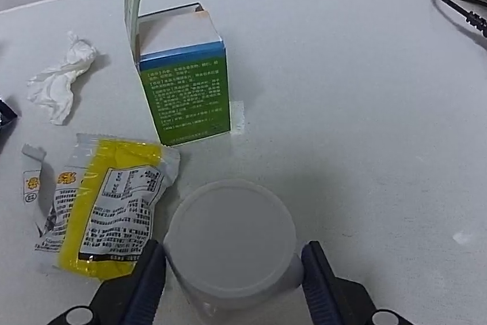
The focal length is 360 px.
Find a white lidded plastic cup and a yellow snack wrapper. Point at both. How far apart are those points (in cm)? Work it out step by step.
White lidded plastic cup: pixel (231, 226), depth ≈ 10.0 cm
Yellow snack wrapper: pixel (113, 215), depth ≈ 18.2 cm
Offset across the image ≈ 6.5 cm
Depth offset = 18.2 - 10.0 = 8.2 cm
Total distance = √(offset across the image² + depth offset²) = √(6.5² + 8.2²) = 10.5 cm
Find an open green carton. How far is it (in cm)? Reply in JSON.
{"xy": [185, 94], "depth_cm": 19.6}
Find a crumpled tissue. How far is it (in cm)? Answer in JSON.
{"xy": [61, 76], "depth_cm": 25.6}
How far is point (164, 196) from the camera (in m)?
0.21
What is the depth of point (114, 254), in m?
0.17
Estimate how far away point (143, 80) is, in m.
0.18
